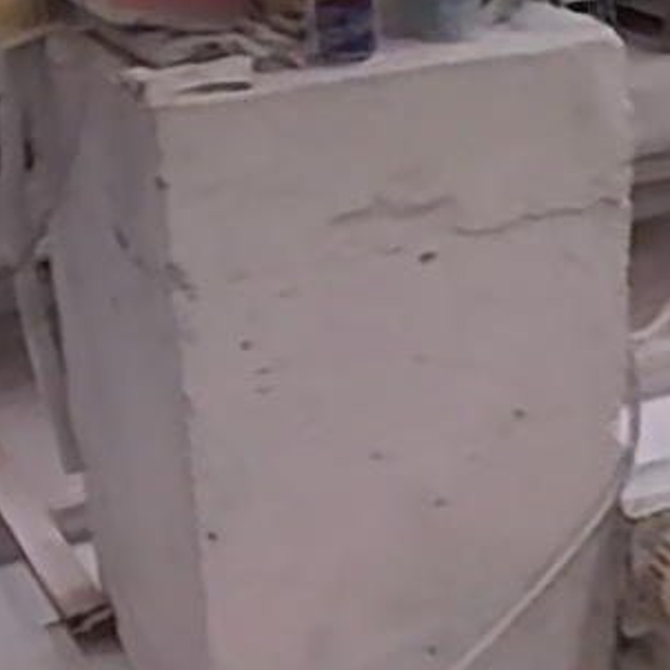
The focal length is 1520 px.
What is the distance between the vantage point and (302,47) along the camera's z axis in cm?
156.5

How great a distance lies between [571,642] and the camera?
1.837 meters

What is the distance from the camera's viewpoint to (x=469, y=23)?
165.1cm

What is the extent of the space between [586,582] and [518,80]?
61.8cm

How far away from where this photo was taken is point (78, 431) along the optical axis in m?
1.946

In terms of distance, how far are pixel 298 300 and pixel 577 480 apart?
433 millimetres

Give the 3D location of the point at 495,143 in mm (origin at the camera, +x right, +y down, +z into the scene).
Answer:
(168, -201, 1593)

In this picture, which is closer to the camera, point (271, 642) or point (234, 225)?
point (234, 225)

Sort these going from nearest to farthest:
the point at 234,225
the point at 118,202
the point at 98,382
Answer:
the point at 234,225
the point at 118,202
the point at 98,382

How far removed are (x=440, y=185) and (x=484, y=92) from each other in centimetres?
10.6

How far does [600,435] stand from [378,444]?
27.9 centimetres

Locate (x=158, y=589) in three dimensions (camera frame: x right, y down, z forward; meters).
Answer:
(-0.226, 0.326, 1.937)

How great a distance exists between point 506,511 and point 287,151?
51.1cm

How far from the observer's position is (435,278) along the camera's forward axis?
1624 millimetres

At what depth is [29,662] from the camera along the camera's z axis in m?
2.145

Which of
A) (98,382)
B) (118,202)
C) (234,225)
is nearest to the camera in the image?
(234,225)

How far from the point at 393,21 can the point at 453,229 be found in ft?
0.778

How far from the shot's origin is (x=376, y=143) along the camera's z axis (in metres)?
1.527

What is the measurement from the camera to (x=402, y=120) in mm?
1534

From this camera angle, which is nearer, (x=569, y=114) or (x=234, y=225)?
(x=234, y=225)

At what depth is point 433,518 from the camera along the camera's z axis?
1.697m

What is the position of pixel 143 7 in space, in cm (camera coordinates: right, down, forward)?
(-20.4, -34.7, 161.8)

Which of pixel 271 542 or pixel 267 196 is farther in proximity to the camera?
pixel 271 542
